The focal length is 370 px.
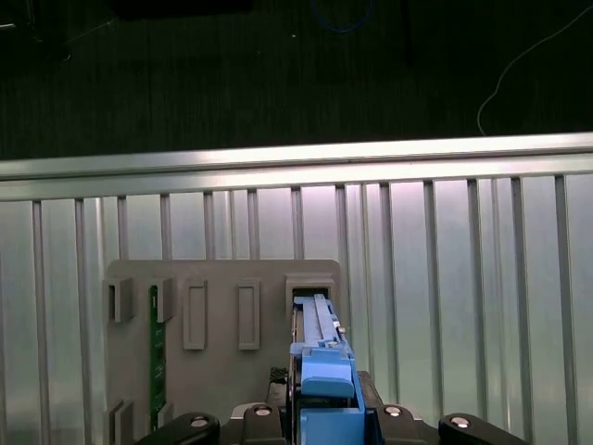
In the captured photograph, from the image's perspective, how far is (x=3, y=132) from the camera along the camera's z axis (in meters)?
1.142

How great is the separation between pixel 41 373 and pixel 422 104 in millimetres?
1148

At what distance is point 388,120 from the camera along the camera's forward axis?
1.141 metres

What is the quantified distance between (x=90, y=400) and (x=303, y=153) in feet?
0.970

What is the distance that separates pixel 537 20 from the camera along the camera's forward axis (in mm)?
1153

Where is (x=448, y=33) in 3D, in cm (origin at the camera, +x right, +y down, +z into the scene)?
(48.0, -61.1, 114.7)

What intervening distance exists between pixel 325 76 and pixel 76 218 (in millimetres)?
974

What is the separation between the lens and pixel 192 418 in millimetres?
103

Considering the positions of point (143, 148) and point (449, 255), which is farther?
point (143, 148)

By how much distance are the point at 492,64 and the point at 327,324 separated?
1264 millimetres

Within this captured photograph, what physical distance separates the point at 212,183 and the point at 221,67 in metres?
0.943

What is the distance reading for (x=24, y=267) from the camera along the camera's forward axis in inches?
12.98

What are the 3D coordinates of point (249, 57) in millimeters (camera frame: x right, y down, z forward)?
(-148, -530, 1137)

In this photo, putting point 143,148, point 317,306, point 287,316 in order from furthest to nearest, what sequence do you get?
point 143,148, point 287,316, point 317,306

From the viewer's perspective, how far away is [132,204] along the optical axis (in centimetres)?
32.9

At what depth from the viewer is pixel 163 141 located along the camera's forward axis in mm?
1137

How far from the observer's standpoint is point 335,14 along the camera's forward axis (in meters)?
1.141

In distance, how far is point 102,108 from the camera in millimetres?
1137

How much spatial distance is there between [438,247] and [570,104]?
1175mm

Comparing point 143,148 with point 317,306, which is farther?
point 143,148

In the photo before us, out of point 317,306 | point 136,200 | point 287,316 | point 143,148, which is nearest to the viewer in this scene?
point 317,306

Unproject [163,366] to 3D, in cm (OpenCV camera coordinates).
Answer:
(-11.6, 12.1, 31.5)

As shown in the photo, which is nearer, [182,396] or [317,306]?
[317,306]
